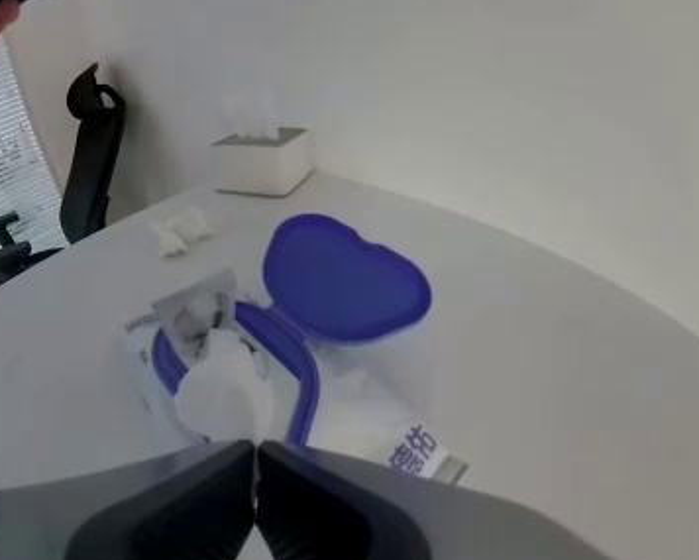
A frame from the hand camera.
In camera coordinates, the point at (358, 378) has a depth of 15.2cm.
The segment joining the point at (476, 395) and the point at (425, 232) has a length of 20.8cm.
Looking at the point at (307, 30) and the blue oval plastic lid at (348, 278), the camera sits closer to the blue oval plastic lid at (348, 278).
Of the point at (456, 350) and the point at (425, 232), the one in front from the camera's view is the point at (456, 350).
Measured from the camera, the point at (476, 395) is 19.0cm away.
Of the point at (360, 48) and the point at (89, 346), the one sitting further away is the point at (360, 48).
In the real scene, the point at (89, 346) and the blue oval plastic lid at (348, 278) are separated by 20.4cm, point to point.
